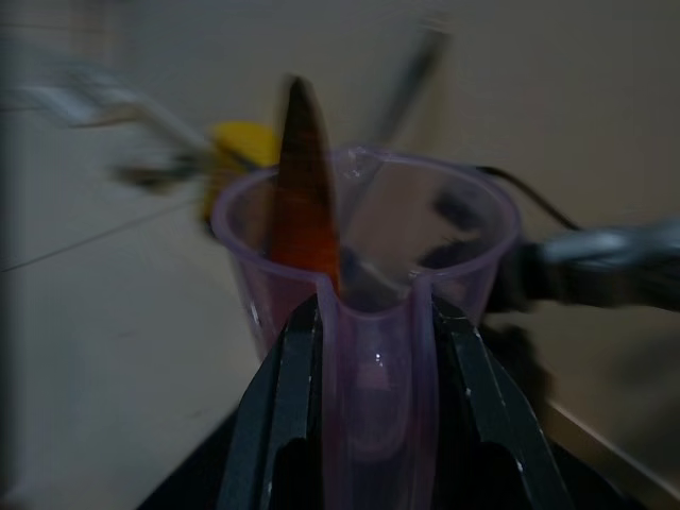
In this image, the depth of the spot at pixel (x=588, y=292) is roughly 33 cm.
Between the spot at pixel (x=259, y=396) and the spot at pixel (x=428, y=87), the one that lies farther from the camera is the spot at pixel (x=428, y=87).
The spot at pixel (x=490, y=430) and the spot at pixel (x=601, y=279) are 31 cm apart.
A string stretched from the spot at pixel (x=259, y=396) to the spot at pixel (x=428, y=87) would measure 85 cm.
The camera is separated from the spot at pixel (x=27, y=284) by 82 cm.
